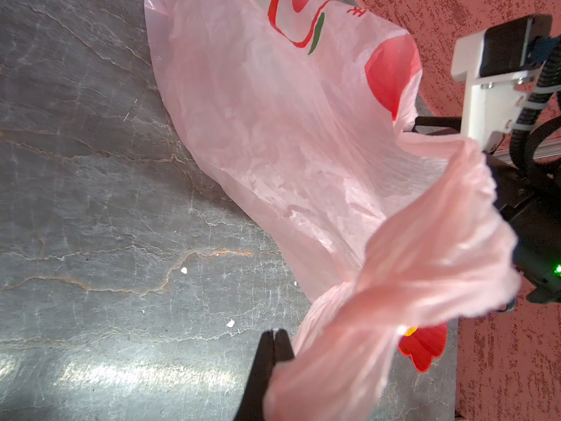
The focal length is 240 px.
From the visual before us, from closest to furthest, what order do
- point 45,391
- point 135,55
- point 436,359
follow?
1. point 45,391
2. point 135,55
3. point 436,359

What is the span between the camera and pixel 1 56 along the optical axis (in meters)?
0.172

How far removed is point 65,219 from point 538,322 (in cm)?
97.7

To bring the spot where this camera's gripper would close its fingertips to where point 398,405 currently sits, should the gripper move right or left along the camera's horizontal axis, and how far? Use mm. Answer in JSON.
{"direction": "right", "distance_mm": 232}

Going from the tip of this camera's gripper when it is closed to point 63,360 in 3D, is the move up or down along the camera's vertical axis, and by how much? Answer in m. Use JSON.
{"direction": "down", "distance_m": 0.060}

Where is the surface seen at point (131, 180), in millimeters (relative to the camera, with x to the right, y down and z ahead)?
(-141, -27, 219)

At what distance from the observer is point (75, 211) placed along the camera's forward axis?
19.2 centimetres

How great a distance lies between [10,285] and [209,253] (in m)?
0.151

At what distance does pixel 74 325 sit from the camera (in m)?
0.187

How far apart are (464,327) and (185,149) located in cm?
89.5

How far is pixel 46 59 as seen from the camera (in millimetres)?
188

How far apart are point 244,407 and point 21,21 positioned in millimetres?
297

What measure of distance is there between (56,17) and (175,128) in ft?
0.392

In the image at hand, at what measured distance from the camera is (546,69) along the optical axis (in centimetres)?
15.2

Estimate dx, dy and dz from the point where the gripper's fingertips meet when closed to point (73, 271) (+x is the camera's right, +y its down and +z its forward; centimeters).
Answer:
(-16.6, -0.4, 9.5)

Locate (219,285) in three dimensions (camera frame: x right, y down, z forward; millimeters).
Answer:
(-69, 78, 264)

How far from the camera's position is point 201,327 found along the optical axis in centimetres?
24.9

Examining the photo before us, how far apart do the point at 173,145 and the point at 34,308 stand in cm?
16.8

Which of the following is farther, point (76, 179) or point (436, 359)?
point (436, 359)

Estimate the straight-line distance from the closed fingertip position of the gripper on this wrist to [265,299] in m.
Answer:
0.212

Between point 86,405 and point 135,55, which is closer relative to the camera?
point 86,405

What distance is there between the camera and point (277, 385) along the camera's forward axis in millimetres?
68

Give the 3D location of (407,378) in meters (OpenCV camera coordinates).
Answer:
(0.261, 0.321, 0.495)

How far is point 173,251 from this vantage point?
0.777ft

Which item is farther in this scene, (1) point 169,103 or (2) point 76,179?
(1) point 169,103

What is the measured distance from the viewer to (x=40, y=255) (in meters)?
0.178

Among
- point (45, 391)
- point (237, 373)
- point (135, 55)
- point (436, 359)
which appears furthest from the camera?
point (436, 359)
